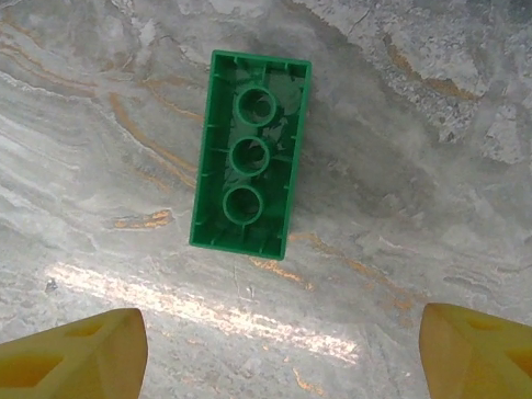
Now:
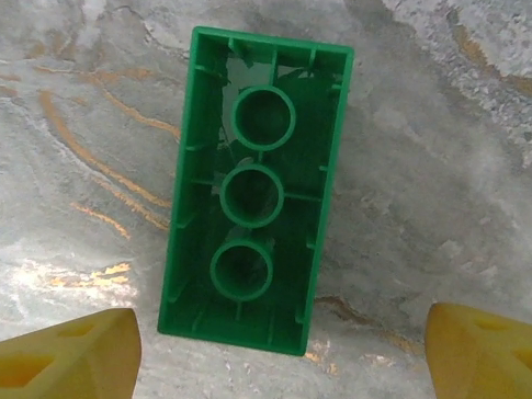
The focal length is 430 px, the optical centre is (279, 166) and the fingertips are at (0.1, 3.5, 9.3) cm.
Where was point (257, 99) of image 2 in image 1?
[252, 95]
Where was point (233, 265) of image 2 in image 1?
[238, 201]
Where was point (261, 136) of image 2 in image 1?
[255, 118]
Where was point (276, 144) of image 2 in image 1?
[264, 123]
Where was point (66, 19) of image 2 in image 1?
[128, 45]
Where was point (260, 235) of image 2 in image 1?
[255, 182]
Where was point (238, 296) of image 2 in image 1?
[241, 221]
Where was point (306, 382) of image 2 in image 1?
[291, 295]
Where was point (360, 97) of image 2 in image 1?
[325, 94]
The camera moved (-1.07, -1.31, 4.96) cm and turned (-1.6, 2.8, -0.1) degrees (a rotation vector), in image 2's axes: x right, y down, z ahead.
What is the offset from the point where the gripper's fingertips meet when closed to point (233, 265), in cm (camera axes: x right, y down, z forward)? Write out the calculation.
Same point in image 1: (238, 201)
Lens distortion: small
Without the rotation = (238, 201) rotated by (1.6, -2.8, 0.1) degrees = (217, 189)
Disparity in y = 189 − 265 = -76 px
Pixels from centre = 189 − 166 = 23 px
Depth = (focal length × move down − pixels from centre × move ahead) / disparity = (430 × (-1.31) − 23 × 4.96) / (-76) = (-563.3 − 114.08) / (-76) = -677.38 / (-76) = 8.9 cm
Right of the camera = (x − centre x) × depth / focal length = (233 − 279) × 8.9 / 430 = -1.0 cm
Down from the camera = (y − centre y) × depth / focal length = (265 − 166) × 8.9 / 430 = 2.0 cm
Offset = (right, down, depth) − fingertips = (-1.0, 2.0, 8.9) − (0.1, 3.5, 9.3) = (-1.1, -1.5, -0.4) cm
Would closing now pinch that exact spot? maybe
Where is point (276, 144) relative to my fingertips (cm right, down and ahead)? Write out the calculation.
Same point in image 1: (264, 123)
Lens distortion: small
Without the rotation = (264, 123) rotated by (1.6, -2.8, 0.1) degrees = (243, 111)
Disparity in x = 243 − 276 = -33 px
Pixels from centre = 243 − 279 = -36 px
Depth = (focal length × move right − pixels from centre × move ahead) / disparity = (430 × (-1.07) − (-36) × 4.96) / (-33) = (-460.1 − (-178.56)) / (-33) = -281.54 / (-33) = 8.5 cm
Right of the camera = (x − centre x) × depth / focal length = (276 − 279) × 8.5 / 430 = -0.1 cm
Down from the camera = (y − centre y) × depth / focal length = (144 − 166) × 8.5 / 430 = -0.4 cm
Offset = (right, down, depth) − fingertips = (-0.1, -0.4, 8.5) − (0.1, 3.5, 9.3) = (-0.2, -3.9, -0.8) cm
Would closing now pinch that exact spot? no
